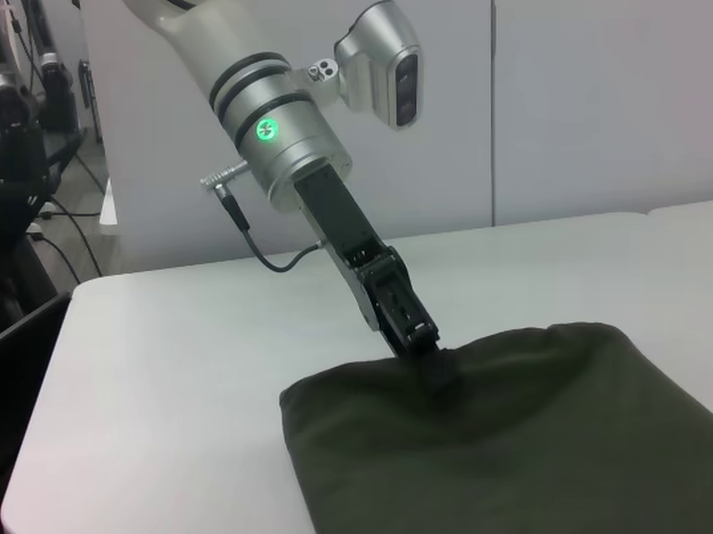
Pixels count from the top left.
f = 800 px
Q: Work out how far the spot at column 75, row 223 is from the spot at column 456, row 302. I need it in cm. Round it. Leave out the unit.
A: 133
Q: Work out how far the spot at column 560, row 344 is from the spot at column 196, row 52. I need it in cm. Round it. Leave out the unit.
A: 30
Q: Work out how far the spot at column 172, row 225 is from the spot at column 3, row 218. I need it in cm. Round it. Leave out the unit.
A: 91
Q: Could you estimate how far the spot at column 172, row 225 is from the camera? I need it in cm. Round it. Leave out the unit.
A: 82
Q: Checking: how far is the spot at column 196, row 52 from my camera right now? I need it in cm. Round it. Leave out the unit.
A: 49
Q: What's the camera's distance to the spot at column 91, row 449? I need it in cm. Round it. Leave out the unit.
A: 49
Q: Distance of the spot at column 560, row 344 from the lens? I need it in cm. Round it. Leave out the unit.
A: 54
